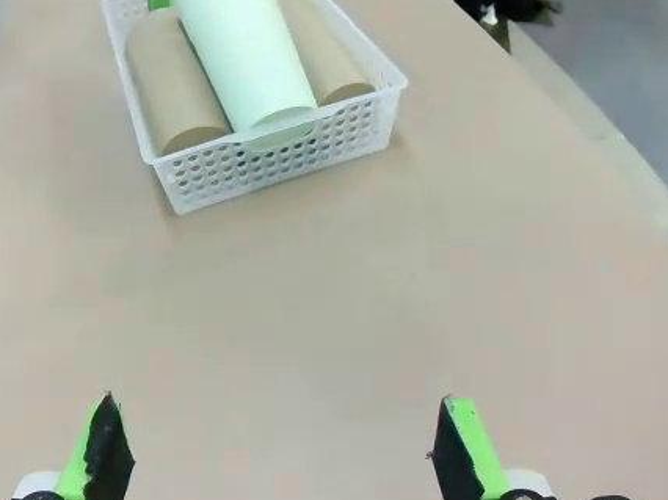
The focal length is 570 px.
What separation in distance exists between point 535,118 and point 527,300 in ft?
0.680

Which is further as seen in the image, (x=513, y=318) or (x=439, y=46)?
(x=439, y=46)

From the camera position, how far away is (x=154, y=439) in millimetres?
338

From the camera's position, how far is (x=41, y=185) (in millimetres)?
475

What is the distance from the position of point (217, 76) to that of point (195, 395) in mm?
233

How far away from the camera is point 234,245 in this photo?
431 mm

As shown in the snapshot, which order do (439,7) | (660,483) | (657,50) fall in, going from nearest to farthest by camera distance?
(660,483), (439,7), (657,50)

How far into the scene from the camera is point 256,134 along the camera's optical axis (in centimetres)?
39.9

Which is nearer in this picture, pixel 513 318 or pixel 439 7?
pixel 513 318

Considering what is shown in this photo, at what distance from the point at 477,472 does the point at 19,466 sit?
1.099ft

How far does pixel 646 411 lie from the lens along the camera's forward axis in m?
0.342

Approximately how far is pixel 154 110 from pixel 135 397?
21.8 centimetres

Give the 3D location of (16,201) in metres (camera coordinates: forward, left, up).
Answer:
(0.463, 0.289, 0.044)

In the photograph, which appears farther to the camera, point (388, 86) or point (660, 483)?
point (388, 86)

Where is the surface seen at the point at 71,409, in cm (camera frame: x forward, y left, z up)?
(34.8, 17.6, -11.0)

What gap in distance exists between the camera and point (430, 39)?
1.959ft

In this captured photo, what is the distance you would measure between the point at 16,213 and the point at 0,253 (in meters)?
0.045

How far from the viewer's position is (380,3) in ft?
2.120

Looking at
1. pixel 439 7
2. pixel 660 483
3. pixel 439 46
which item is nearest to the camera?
pixel 660 483

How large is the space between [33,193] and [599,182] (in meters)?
0.511

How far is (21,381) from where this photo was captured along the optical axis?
35.8cm

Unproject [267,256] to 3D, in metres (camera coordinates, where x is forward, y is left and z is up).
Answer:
(0.424, 0.050, -0.005)

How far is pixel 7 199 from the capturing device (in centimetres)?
46.5
